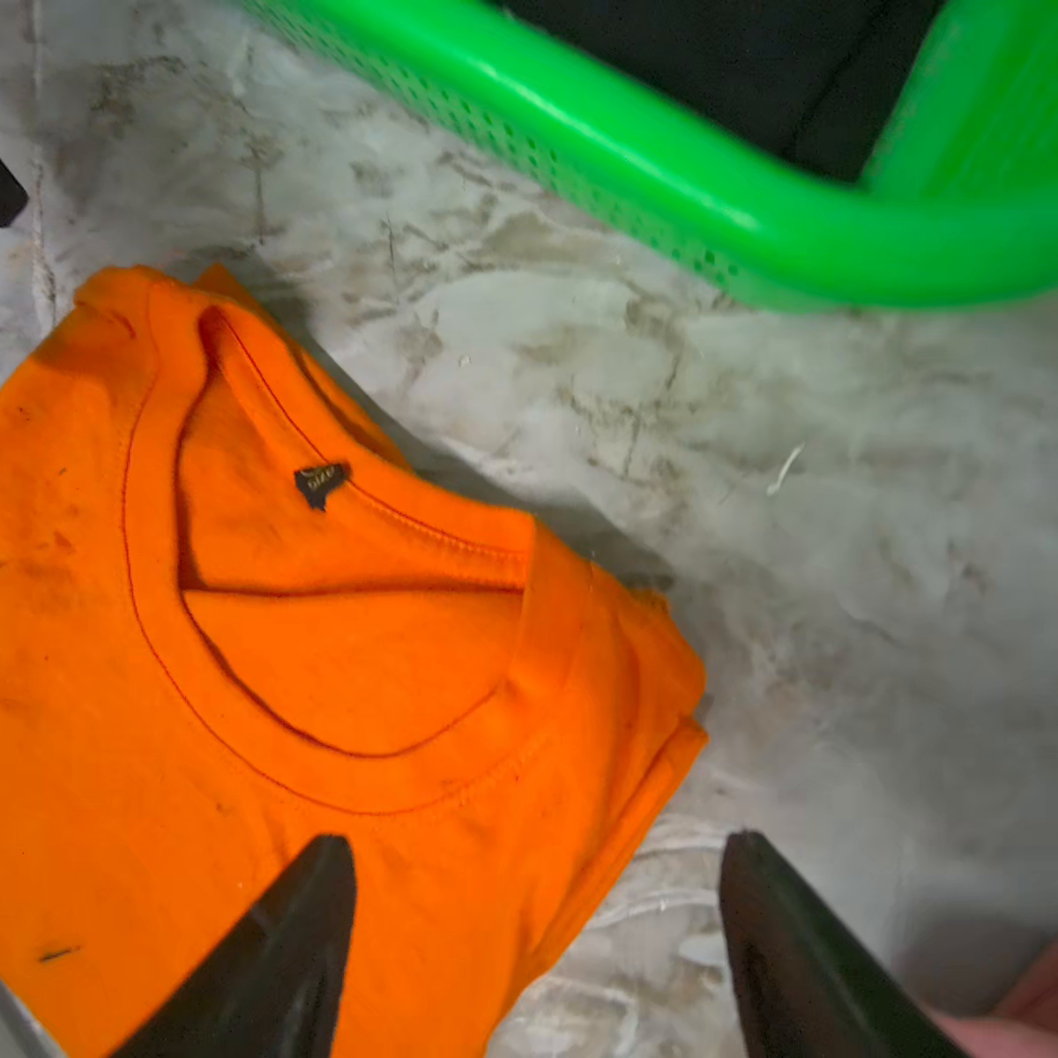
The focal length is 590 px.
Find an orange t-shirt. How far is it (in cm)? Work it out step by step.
Position in the image: (184, 670)
Opposite edges: (29, 1007), (423, 483)
Size in the image = sqrt((423 - 29)**2 + (1007 - 483)**2) = 656 px
Real size ~ 20.4 cm
Distance from the camera = focal length * real size / size in the image = 590 * 20.4 / 656 = 18.3 cm
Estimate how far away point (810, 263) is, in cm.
11.0
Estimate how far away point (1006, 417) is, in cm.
17.6
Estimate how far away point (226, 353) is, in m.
0.201
